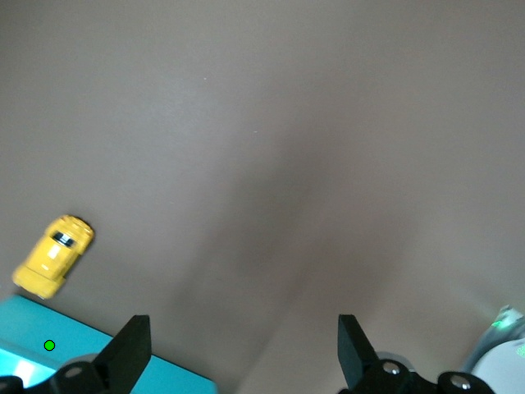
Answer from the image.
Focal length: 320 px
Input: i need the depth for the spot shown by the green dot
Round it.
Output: 35 cm.
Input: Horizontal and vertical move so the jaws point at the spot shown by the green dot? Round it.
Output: 23 cm to the left and 11 cm down.
